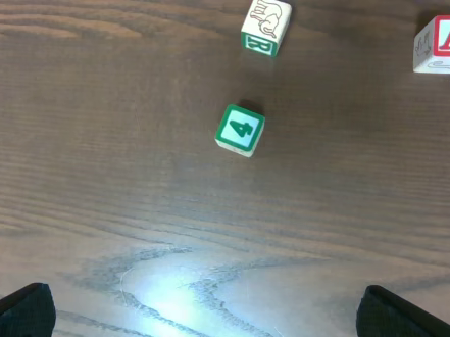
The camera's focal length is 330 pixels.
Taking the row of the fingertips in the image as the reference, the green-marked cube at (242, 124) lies above it.
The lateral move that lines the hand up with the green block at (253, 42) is 4.1 cm right.
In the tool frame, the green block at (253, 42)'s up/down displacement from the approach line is 5.8 cm up.
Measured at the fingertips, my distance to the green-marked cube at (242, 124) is 17.4 cm.
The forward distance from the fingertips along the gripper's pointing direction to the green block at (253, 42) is 21.5 cm.
